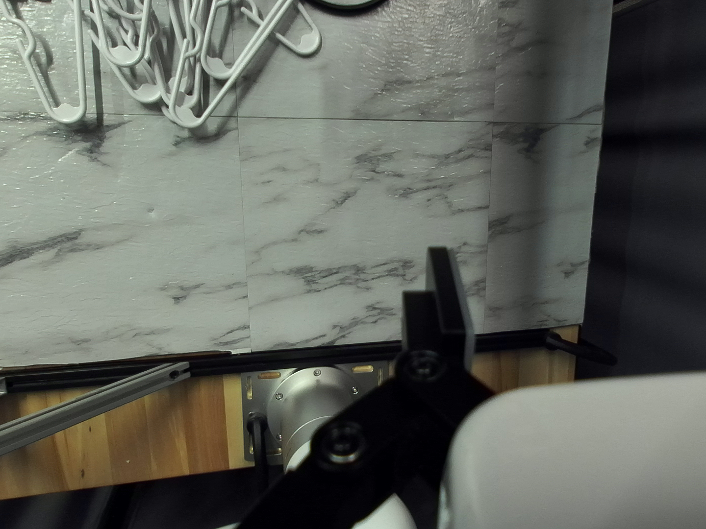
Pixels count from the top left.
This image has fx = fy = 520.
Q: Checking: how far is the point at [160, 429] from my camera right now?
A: The depth is 64.9 centimeters.
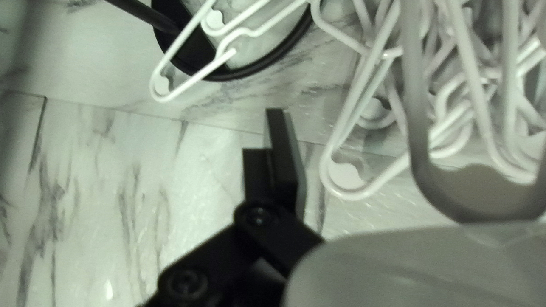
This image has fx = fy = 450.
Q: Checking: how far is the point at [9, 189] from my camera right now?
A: The depth is 45.2 centimeters.
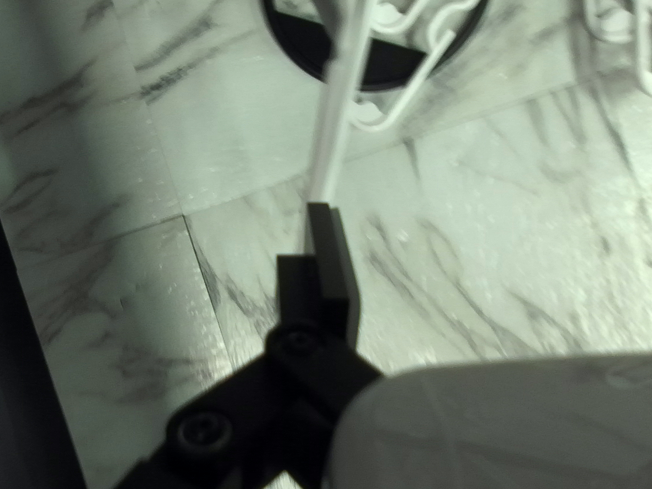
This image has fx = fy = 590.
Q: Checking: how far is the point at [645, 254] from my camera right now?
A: The depth is 42.6 centimeters.
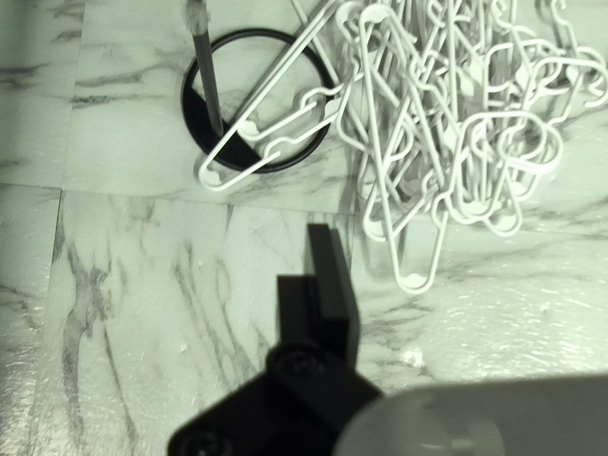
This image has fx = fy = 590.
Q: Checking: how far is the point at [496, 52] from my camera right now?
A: The depth is 66.6 centimeters.
